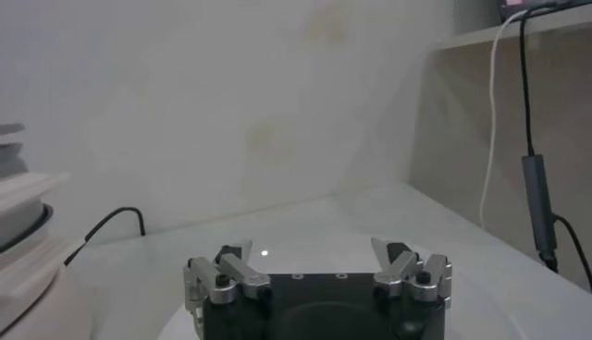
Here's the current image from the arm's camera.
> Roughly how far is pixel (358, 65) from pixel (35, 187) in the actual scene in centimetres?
50.7cm.
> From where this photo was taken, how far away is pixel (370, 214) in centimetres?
52.4cm.
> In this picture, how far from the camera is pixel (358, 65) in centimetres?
56.7cm.
